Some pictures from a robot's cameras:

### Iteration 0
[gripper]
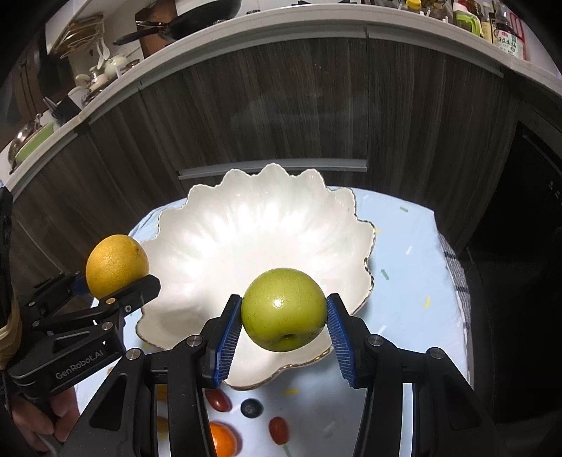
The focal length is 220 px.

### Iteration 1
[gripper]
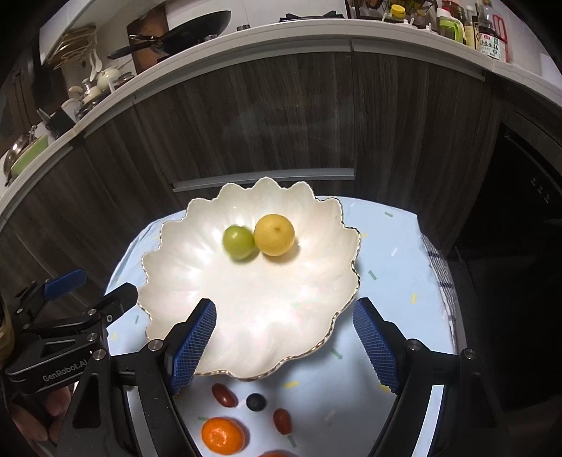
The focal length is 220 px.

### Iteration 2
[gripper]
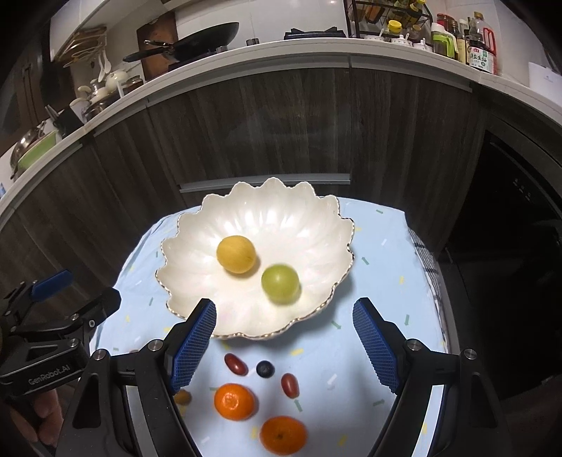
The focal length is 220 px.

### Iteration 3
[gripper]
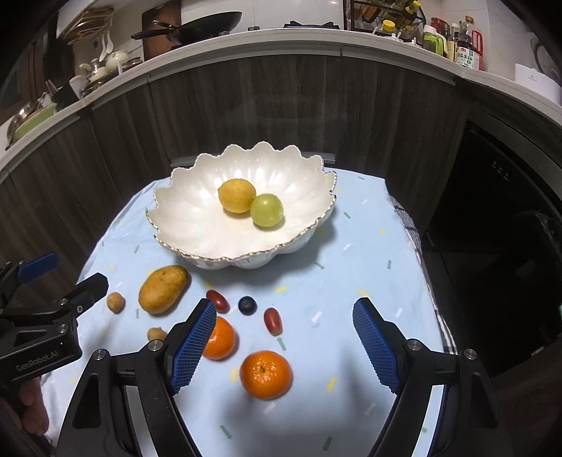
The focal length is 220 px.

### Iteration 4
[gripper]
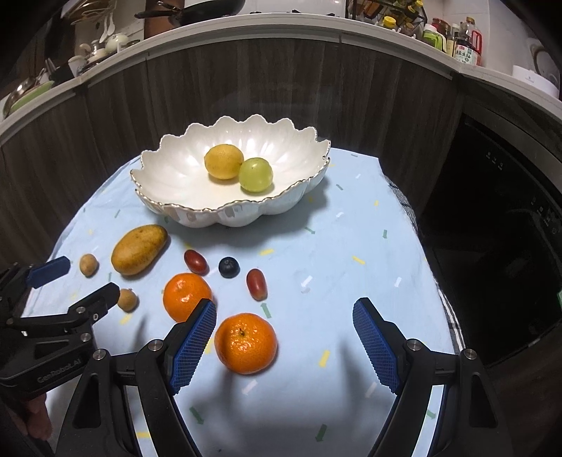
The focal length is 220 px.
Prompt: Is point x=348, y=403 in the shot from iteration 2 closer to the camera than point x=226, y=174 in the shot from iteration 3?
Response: Yes

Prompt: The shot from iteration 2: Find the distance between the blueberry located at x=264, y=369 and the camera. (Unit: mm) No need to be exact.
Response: 220mm

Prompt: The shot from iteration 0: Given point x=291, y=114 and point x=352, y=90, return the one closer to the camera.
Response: Point x=352, y=90

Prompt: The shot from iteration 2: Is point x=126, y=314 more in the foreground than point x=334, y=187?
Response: Yes

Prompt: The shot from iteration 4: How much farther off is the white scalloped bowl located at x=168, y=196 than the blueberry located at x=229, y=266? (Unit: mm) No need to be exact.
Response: 70mm

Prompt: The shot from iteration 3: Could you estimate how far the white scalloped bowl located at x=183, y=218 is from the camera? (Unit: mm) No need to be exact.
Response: 331mm

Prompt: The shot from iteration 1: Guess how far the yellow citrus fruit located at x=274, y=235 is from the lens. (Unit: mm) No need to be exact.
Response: 271mm

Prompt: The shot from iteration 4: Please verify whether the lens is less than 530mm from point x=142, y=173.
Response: Yes

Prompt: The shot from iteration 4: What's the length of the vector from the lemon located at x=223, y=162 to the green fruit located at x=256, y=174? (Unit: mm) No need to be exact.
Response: 56mm

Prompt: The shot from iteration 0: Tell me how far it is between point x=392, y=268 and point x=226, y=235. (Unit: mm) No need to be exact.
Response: 236mm

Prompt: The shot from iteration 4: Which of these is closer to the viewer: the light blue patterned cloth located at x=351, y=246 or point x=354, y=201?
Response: The light blue patterned cloth located at x=351, y=246

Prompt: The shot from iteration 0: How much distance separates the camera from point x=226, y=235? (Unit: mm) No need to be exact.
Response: 317mm

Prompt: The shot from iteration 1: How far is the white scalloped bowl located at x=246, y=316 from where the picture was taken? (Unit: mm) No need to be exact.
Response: 257mm

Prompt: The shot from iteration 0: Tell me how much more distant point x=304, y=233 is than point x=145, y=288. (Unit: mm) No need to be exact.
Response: 160mm

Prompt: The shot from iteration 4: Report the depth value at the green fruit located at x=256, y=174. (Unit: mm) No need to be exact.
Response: 275mm

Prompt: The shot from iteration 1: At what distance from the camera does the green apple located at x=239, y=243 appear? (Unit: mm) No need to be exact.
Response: 294mm

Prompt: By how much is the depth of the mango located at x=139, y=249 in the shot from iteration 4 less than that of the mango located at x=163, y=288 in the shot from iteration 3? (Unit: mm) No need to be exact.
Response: 32mm

